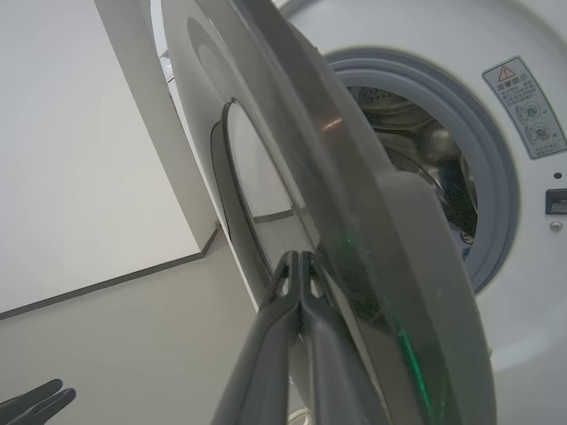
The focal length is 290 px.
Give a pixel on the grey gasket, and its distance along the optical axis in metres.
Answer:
[498, 171], 0.225 metres

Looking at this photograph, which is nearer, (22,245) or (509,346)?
(509,346)

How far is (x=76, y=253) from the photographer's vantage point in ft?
4.848

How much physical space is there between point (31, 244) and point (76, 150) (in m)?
0.563

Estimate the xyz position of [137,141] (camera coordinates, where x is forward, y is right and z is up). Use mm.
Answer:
(1285, -647, 314)

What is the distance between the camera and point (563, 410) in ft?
0.815

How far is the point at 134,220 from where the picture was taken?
1422 mm

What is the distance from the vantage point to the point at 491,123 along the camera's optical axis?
216 mm

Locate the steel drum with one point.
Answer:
(414, 141)

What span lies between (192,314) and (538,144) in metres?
1.118

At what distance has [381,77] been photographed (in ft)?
0.824

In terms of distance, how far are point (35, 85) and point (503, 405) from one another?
172.3cm

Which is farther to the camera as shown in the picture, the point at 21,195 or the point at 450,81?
the point at 21,195

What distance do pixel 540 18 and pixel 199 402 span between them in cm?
88.4

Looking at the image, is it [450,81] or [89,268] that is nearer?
[450,81]

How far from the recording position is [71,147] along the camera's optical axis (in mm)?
1300

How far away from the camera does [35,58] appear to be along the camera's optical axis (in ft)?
3.767

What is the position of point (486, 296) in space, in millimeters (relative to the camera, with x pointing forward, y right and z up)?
(277, 202, -84)

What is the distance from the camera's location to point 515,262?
0.247 m
